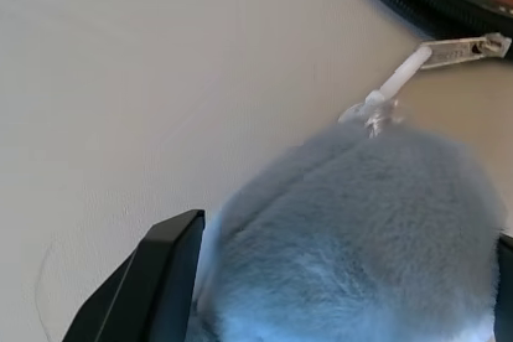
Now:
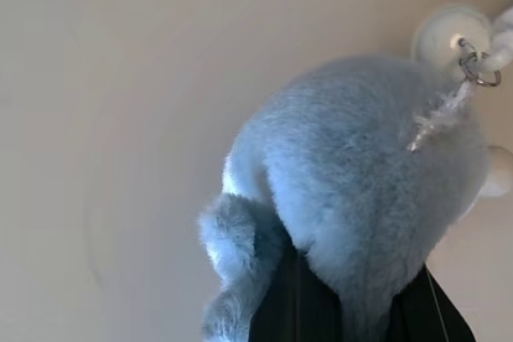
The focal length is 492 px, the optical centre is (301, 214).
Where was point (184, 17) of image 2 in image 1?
[139, 81]
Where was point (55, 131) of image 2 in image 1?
[14, 183]
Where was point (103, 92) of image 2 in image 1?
[61, 147]
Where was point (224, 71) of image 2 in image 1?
[174, 128]
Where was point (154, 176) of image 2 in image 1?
[105, 225]
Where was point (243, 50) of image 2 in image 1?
[192, 110]
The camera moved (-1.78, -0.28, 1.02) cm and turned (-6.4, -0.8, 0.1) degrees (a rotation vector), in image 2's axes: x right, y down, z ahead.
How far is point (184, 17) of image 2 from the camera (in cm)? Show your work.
Same point in image 1: (139, 81)
Lens distortion: small
Without the rotation = (139, 81) rotated by (6.4, 0.8, -0.1) degrees = (140, 21)
Parallax in x = 140 - 184 = -44 px
Pixels from centre = 140 - 301 = -161 px
Depth = (focal length * move right - pixels from centre * move ahead) / parallax = (492 * (-1.78) - (-161) * 1.02) / (-44) = (-875.76 - (-164.22)) / (-44) = -711.54 / (-44) = 16.2 cm
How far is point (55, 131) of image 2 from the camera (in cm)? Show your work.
Same point in image 1: (14, 183)
Lens distortion: small
Without the rotation = (14, 183) rotated by (6.4, 0.8, -0.1) degrees = (19, 128)
Parallax in x = 19 - 55 = -36 px
Pixels from centre = 19 - 301 = -282 px
Depth = (focal length * move right - pixels from centre * move ahead) / parallax = (492 * (-1.78) - (-282) * 1.02) / (-36) = (-875.76 - (-287.64)) / (-36) = -588.12 / (-36) = 16.3 cm
